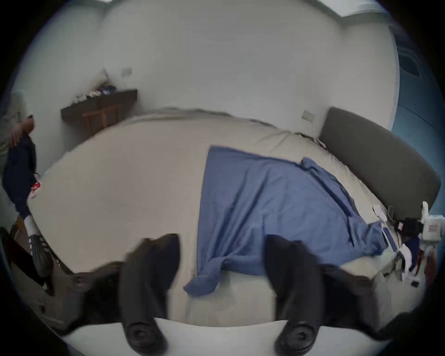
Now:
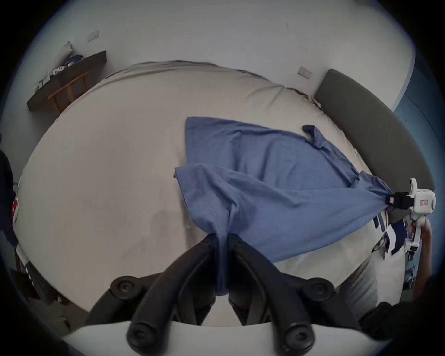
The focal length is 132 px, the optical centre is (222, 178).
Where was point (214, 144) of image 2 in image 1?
[225, 177]
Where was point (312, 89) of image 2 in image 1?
[316, 131]
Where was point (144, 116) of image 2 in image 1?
[173, 153]
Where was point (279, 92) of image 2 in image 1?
[286, 137]
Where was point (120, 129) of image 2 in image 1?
[153, 159]
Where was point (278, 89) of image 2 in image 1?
[285, 134]
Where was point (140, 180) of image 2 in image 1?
[168, 195]
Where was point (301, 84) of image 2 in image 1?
[306, 127]
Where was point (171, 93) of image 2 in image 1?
[194, 138]
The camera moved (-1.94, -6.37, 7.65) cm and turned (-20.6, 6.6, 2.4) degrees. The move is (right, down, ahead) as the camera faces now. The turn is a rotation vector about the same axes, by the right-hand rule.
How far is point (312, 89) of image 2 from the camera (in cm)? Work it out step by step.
Same point in image 1: (316, 131)
Lens distortion: too large to triangulate
Depth by eye ≈ 105.0 cm
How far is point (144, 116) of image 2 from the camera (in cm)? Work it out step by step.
Same point in image 1: (173, 153)
Lens distortion: too large to triangulate
Depth by eye ≈ 30.7 cm
